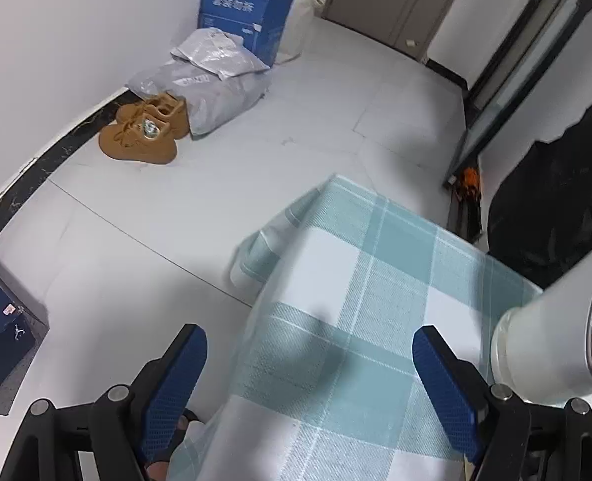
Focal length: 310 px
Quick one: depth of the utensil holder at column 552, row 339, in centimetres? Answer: 16.1
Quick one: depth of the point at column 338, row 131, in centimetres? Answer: 106.9
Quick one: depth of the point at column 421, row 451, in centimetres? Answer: 17.2
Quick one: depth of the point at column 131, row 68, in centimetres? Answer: 78.6
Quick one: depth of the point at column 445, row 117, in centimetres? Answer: 144.0
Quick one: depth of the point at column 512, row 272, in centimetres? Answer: 30.0
